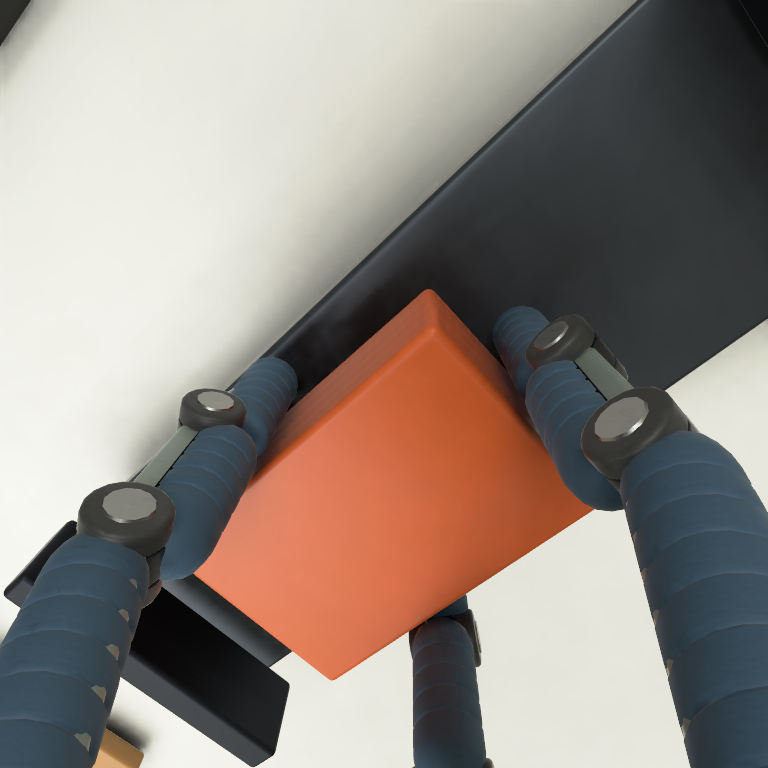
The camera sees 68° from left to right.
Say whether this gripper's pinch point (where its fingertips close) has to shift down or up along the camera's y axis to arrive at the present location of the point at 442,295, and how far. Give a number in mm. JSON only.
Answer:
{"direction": "up", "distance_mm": 41}

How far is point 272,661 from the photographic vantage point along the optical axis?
0.221m

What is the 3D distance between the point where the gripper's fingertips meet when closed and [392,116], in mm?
97

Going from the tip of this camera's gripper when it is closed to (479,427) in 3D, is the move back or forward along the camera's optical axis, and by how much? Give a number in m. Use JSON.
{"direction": "back", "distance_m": 0.040}

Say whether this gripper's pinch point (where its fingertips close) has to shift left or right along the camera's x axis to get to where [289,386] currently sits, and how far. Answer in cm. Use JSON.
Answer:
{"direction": "left", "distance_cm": 3.4}

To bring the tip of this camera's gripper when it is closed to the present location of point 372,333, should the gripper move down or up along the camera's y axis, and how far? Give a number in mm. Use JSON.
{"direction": "up", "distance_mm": 31}

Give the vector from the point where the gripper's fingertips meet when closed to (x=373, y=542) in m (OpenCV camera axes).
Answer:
(-0.010, 0.023, -0.027)

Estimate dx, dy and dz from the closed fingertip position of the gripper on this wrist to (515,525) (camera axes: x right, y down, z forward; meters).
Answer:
(0.024, 0.018, -0.031)

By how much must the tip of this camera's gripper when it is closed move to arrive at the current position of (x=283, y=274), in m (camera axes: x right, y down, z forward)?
(-0.041, -0.053, 0.026)

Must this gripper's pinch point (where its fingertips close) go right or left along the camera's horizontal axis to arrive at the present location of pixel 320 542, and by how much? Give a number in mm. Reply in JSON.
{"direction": "left", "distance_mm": 23}

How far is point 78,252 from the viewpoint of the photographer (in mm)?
192

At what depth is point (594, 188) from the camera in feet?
0.490

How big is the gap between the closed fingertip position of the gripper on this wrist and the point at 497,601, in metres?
0.116

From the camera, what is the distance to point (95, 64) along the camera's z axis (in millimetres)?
170

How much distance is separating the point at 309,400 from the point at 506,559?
64mm

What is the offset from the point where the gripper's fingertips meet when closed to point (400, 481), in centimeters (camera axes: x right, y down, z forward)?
(-0.3, 0.7, -3.4)

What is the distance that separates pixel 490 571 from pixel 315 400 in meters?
0.061

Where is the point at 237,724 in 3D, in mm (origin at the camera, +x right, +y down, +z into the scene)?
(-47, 110, 185)

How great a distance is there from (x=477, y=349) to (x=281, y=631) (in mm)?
90

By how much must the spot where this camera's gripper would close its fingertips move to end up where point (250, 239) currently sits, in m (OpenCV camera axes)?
(-0.051, -0.063, 0.022)
